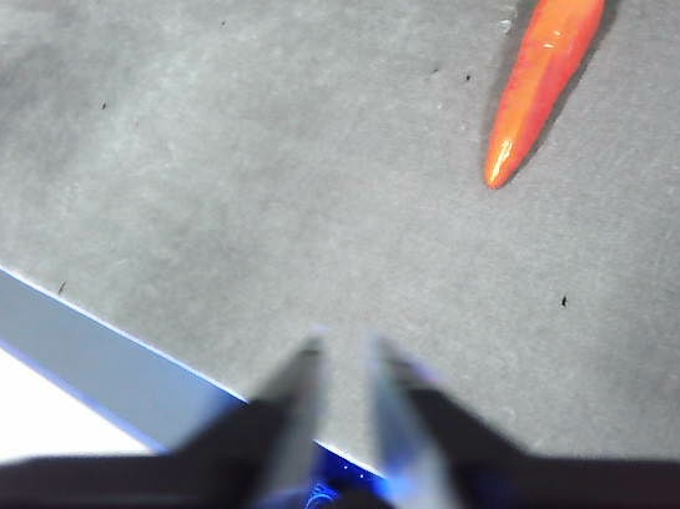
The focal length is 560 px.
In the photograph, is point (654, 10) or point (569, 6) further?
point (654, 10)

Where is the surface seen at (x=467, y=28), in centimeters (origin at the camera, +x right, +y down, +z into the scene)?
(9.0, -16.0, 39.2)

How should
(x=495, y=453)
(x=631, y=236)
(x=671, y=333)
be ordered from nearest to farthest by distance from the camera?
(x=495, y=453) → (x=671, y=333) → (x=631, y=236)

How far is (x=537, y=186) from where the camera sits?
341 millimetres

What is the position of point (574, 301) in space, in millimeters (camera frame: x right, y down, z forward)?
(131, 26, 314)

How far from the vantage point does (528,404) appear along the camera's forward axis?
0.305 meters

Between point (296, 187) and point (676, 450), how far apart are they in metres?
0.268

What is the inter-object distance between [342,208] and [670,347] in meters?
0.205

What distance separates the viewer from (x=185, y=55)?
1.517ft

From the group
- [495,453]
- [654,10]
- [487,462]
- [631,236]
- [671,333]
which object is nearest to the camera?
[487,462]

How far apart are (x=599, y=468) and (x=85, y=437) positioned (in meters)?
0.394

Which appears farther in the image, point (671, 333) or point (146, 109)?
point (146, 109)

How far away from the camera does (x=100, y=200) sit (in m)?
0.438

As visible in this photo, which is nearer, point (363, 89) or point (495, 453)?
point (495, 453)

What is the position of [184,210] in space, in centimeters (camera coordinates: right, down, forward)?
(-11.4, -3.2, 41.2)

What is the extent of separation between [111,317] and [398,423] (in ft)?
1.147

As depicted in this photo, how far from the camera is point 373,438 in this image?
1.047ft

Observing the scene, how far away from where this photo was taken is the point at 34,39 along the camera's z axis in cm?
52.6

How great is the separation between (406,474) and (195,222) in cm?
33.9

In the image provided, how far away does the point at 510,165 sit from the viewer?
0.337 m

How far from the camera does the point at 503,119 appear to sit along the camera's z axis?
33.9 centimetres

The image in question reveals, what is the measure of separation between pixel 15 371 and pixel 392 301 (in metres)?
0.284

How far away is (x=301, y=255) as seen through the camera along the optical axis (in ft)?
1.227
